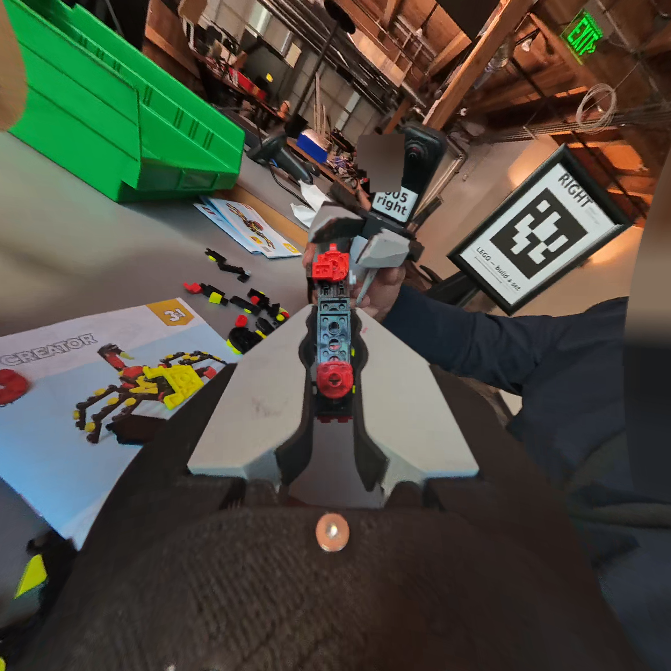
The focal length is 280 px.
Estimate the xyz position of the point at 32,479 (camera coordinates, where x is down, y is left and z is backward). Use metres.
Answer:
(0.054, 0.113, -0.105)

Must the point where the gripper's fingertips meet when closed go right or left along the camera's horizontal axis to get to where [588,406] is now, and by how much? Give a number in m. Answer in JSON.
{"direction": "right", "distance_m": 0.272}

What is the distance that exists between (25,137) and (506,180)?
550.3 centimetres

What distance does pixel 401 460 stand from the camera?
0.215ft

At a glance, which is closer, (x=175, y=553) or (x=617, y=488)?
(x=175, y=553)

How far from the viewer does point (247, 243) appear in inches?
14.88

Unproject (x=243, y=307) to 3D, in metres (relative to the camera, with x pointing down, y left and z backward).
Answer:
(-0.027, 0.087, -0.267)

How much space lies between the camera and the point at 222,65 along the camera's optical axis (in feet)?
10.175

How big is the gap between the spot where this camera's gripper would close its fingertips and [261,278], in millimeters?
211

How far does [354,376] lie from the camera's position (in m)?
0.123

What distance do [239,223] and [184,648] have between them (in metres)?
0.436

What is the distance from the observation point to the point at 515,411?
2.681 metres

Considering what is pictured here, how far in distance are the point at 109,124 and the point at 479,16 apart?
3.961 m

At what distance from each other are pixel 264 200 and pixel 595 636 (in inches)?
22.05

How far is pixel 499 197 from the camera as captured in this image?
433.6 cm

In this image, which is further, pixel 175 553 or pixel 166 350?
pixel 166 350

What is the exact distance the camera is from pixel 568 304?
341.2cm

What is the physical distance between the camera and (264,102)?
4567mm

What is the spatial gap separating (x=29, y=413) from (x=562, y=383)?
0.463m

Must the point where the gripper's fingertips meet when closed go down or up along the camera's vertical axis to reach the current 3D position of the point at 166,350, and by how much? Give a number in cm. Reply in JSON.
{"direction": "down", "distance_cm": 2.5}

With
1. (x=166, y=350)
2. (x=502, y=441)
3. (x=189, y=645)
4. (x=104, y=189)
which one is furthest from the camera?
(x=104, y=189)

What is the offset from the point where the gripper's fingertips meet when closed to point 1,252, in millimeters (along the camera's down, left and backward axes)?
(-34, 199, -16)

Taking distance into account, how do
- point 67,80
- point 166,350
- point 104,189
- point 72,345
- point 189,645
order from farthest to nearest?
point 104,189 → point 67,80 → point 166,350 → point 72,345 → point 189,645

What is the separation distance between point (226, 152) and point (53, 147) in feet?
0.676

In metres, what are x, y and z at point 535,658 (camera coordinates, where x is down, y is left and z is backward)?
(0.043, -0.027, -0.038)

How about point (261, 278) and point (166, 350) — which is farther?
point (261, 278)

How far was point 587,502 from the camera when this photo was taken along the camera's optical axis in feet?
0.819
